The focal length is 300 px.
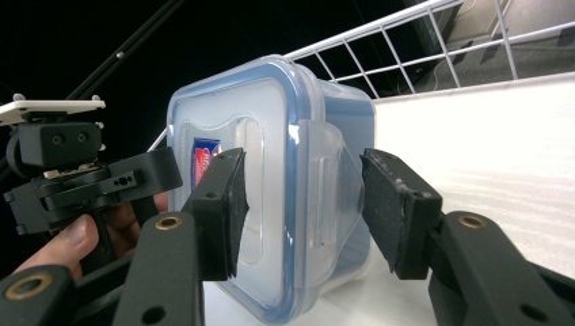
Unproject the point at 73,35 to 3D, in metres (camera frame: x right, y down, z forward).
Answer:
(-0.690, -0.410, 0.947)

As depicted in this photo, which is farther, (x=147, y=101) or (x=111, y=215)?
(x=147, y=101)

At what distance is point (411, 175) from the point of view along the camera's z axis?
8.2cm

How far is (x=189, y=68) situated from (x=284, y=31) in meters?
0.504

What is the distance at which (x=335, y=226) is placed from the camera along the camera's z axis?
0.319ft

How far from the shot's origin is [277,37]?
1392 millimetres

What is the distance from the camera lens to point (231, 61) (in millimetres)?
1287

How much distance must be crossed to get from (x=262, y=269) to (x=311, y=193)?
0.038 m

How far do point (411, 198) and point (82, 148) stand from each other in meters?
0.228

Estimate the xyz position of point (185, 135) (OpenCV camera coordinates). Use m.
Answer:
(-0.060, -0.016, 0.172)

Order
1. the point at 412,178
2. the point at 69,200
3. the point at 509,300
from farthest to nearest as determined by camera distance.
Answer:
the point at 69,200, the point at 412,178, the point at 509,300

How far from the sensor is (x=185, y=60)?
1163 mm

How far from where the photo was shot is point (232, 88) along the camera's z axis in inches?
4.53

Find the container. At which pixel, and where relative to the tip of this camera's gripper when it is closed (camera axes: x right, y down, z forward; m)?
(271, 122), offset (-0.014, -0.019, -0.019)

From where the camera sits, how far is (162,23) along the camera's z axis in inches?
42.78

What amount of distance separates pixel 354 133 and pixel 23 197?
18.6 cm

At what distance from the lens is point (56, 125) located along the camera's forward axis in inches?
7.73

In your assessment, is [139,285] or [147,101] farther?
[147,101]
